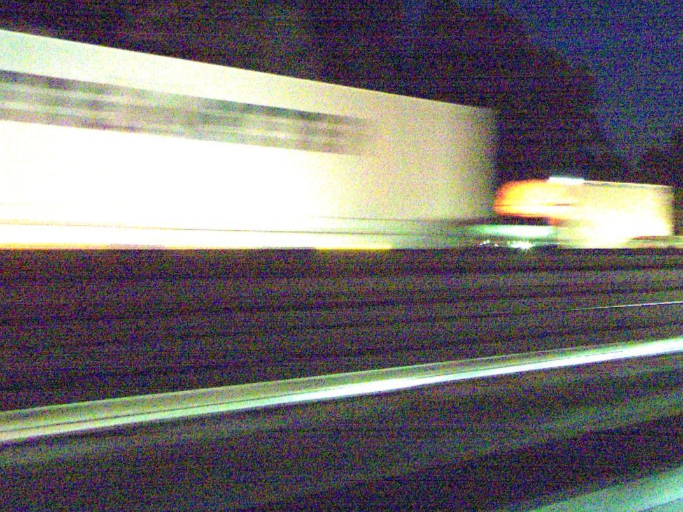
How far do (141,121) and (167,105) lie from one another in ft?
1.58

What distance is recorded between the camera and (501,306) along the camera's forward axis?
4751 mm

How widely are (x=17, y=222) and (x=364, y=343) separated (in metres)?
7.49

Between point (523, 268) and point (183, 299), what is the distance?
2.76 metres

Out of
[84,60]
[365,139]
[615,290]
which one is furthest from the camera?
[365,139]

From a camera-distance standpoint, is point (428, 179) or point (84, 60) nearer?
point (84, 60)

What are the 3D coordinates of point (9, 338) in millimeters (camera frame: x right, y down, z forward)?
(-1653, 394, 3330)

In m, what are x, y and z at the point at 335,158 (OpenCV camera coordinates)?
(-0.10, -1.82, 12.04)

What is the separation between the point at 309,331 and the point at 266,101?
26.5ft

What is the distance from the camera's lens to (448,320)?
452 centimetres

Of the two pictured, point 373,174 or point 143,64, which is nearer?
point 143,64

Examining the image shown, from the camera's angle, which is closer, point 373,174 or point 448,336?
point 448,336

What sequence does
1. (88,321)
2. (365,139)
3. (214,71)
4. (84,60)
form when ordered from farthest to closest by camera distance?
(365,139) > (214,71) > (84,60) > (88,321)

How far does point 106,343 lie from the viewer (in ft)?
11.5

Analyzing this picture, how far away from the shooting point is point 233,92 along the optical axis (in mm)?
11105

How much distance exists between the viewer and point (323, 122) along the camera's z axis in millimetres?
11930

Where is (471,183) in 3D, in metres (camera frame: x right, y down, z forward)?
(2.84, -1.53, 13.45)

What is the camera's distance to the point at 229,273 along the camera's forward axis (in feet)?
13.1

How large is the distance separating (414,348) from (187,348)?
1.58 metres

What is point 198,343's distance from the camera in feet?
12.3

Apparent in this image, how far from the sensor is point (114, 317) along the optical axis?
11.6ft

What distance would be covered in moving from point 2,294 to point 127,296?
22.6 inches

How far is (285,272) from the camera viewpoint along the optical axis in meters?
4.17
